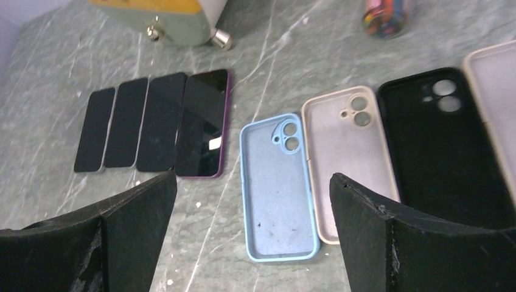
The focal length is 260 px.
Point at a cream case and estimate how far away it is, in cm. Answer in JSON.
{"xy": [349, 164], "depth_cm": 26.2}
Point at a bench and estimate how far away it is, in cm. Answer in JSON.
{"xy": [231, 243], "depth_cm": 29.2}
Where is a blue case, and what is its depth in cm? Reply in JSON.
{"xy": [280, 185], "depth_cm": 28.7}
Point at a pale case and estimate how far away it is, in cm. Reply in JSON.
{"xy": [496, 91], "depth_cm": 22.9}
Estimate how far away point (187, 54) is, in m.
0.405
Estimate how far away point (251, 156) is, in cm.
31.1
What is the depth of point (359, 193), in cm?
10.7
